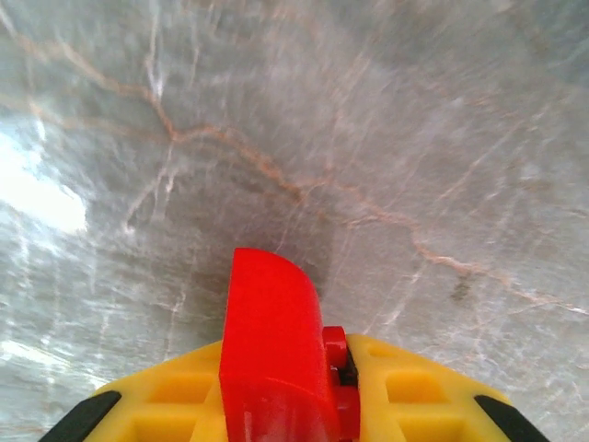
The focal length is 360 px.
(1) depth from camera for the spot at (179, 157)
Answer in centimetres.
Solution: approx. 7.4 cm
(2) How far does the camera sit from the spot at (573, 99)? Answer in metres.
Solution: approx. 0.090 m
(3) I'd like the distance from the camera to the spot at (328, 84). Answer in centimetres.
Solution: approx. 7.4 cm
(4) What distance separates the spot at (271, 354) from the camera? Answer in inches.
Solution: approx. 2.6 in
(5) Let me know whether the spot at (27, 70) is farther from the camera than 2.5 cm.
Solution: yes
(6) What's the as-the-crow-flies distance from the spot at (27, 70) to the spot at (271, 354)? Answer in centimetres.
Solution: approx. 6.5 cm
